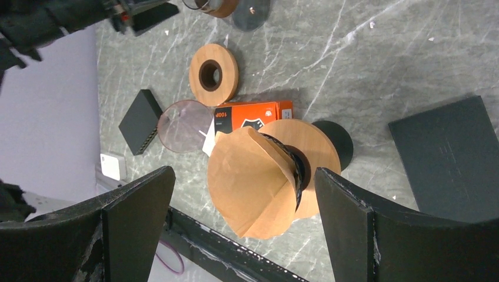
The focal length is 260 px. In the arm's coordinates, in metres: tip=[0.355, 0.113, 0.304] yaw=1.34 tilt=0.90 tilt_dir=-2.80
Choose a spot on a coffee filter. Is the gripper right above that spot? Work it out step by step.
Coffee filter: at (244, 171)
Where the gripper would land: (330, 139)
Error right in the picture ≈ -0.057 m
Error up in the picture ≈ -0.027 m
Picture right, in the arm's axes = (cos(yaw), sin(yaw)) = (cos(1.34), sin(1.34)) = (0.229, 0.973)
Picture up, in the arm's axes = (-sin(yaw), cos(yaw)) = (-0.973, 0.229)
Move = error right * picture right + error up * picture up = -0.057 * (0.229, 0.973) + (-0.027) * (-0.973, 0.229) = (0.013, -0.062) m
Goal = tip + move = (0.355, 0.113) + (0.013, -0.062) = (0.368, 0.051) m
Length of the move = sqrt(0.013^2 + (-0.062)^2) = 0.063 m
Lined up (within 0.02 m)? 0.063 >= 0.02, so no
